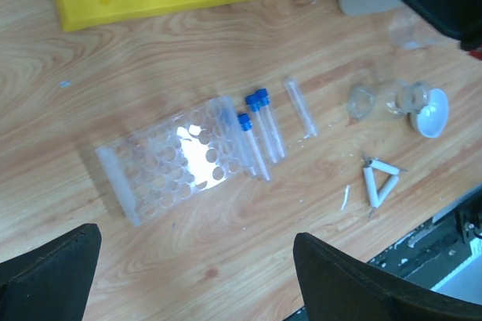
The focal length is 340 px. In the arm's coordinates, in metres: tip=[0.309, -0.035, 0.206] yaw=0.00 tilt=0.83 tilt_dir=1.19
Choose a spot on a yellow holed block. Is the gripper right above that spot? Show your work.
Yellow holed block: pixel (81, 16)
Where the gripper would land: (126, 190)
Offset right in the image ≈ -0.036 m
Offset up in the image ≈ 0.146 m
Image right, in the arm's axes = (cos(yaw), sin(yaw)) = (cos(0.00), sin(0.00)) = (1.000, 0.000)
Image up, in the arm's axes = (-sin(yaw), cos(yaw)) = (0.000, 1.000)
Move = offset right × image right + offset up × image up = -0.036 × (1.000, 0.000) + 0.146 × (0.000, 1.000) = (-0.036, 0.146) m
Target = tip + move = (0.309, -0.035) + (-0.036, 0.146) = (0.273, 0.111) m
Length of the move = √((-0.036)² + 0.146²) = 0.150 m
Lined up (within 0.02 m)? 0.150 ≥ 0.02, so no
